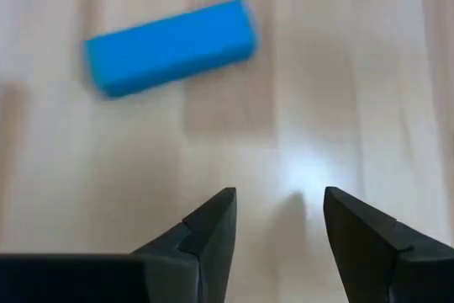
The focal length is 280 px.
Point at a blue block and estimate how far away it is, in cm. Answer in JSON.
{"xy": [145, 55], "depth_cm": 12.8}
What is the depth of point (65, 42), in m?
0.133
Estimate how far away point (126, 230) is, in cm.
12.2
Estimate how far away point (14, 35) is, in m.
0.131
